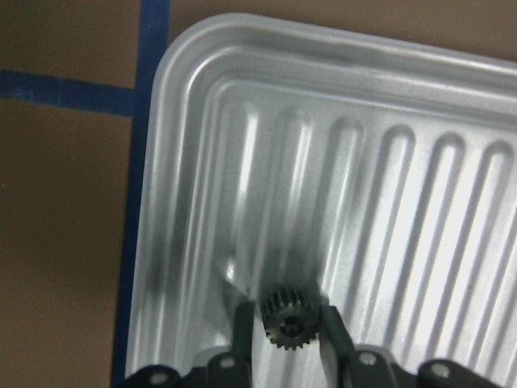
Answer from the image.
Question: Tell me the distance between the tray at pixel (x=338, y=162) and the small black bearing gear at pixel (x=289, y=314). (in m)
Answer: 0.062 meters

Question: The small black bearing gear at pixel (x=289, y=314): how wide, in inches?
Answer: 0.8 inches

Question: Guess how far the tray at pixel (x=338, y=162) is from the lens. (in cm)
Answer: 14.6 centimeters

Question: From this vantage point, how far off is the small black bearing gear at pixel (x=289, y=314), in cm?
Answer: 14.7 centimeters

